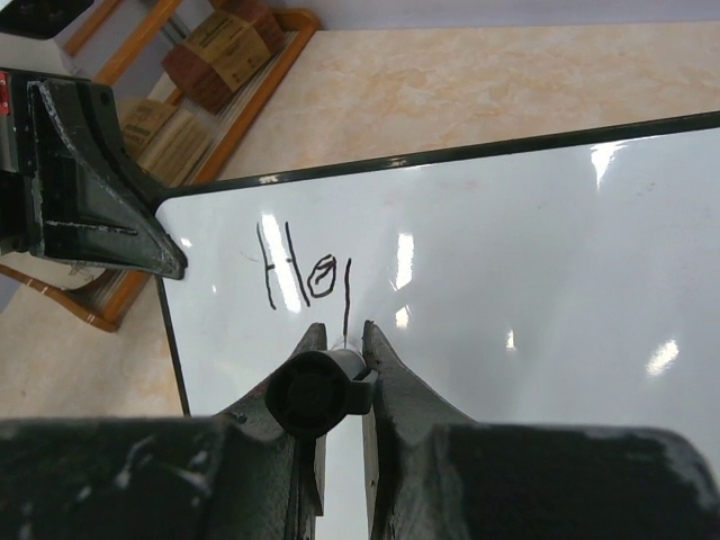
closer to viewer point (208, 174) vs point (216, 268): point (216, 268)
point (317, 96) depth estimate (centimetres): 55.7
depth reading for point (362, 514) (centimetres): 26.2
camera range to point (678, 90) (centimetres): 38.1
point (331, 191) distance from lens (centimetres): 20.9
